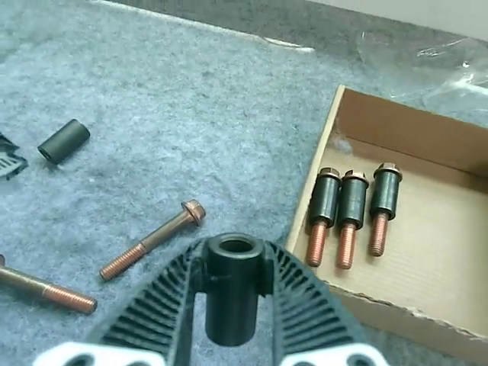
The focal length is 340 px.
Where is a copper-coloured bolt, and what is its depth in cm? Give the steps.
Location: (322, 207)
Opposite edges: (308, 215), (334, 218)
Span in pixels = sqrt((334 - 308)^2 + (218 - 215)^2) = 26 px
Actual span: about 1.7 cm
Depth = focal length * actual span / span in pixels = 340 * 1.7 / 26 = 22.2 cm
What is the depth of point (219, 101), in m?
0.31
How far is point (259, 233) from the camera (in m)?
0.24
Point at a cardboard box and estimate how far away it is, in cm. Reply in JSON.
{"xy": [422, 293], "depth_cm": 22.2}
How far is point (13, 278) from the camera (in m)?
0.20
